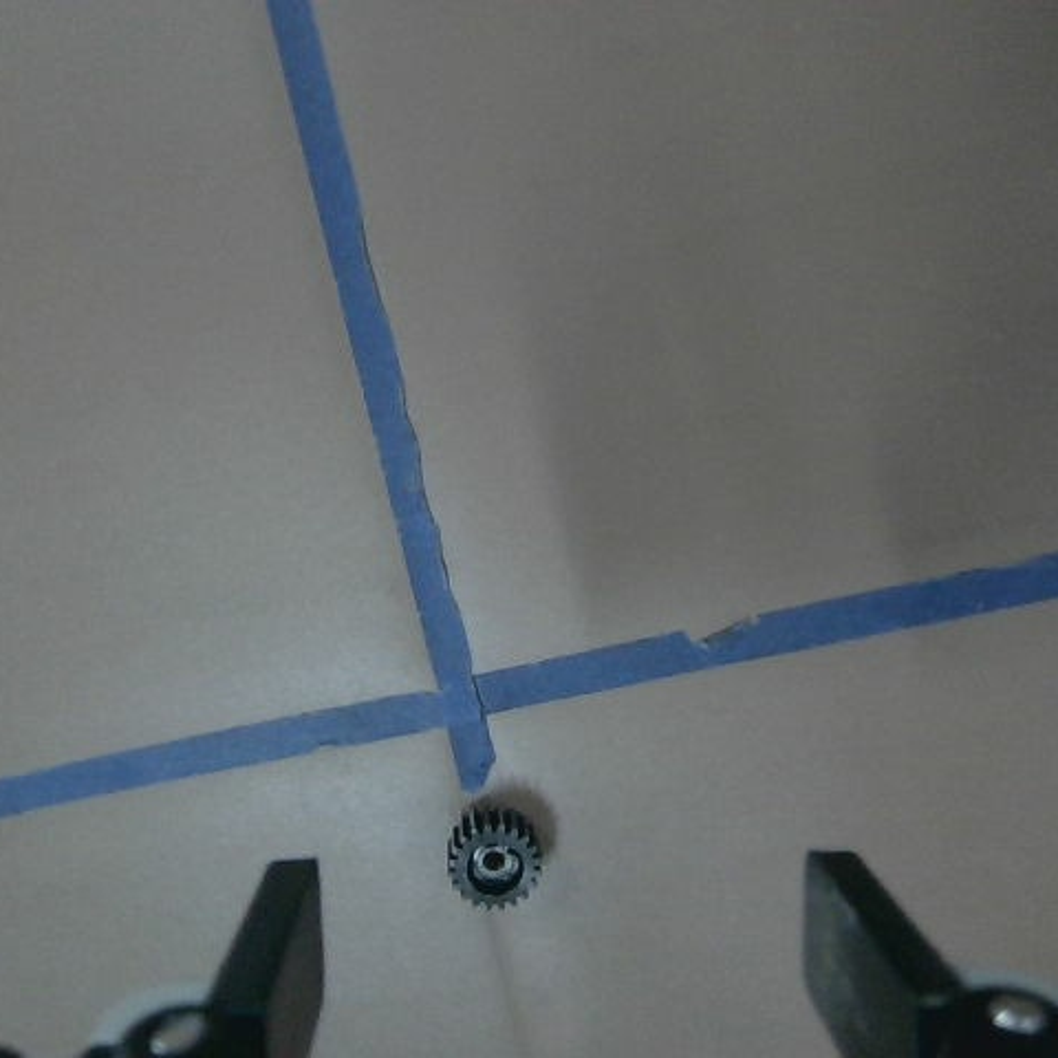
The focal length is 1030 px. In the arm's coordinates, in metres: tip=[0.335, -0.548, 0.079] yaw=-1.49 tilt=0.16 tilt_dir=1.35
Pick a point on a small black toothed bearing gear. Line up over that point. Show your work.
Small black toothed bearing gear: at (494, 854)
Going straight down, the gripper lands at: (587, 752)
Offset right in the image ≈ -0.023 m
Offset up in the image ≈ -0.024 m
Image right, in the arm's axes = (cos(yaw), sin(yaw)) = (cos(-1.49), sin(-1.49)) = (0.081, -0.997)
Image up, in the arm's axes = (-sin(yaw), cos(yaw)) = (0.997, 0.081)
Move = offset right × image right + offset up × image up = -0.023 × (0.081, -0.997) + (-0.024) × (0.997, 0.081) = (-0.026, 0.021) m
Goal = tip + move = (0.335, -0.548) + (-0.026, 0.021) = (0.309, -0.527) m
Length of the move = √((-0.026)² + 0.021²) = 0.033 m
Lined up before moving (within 0.02 m)? 0.033 ≥ 0.02, so no
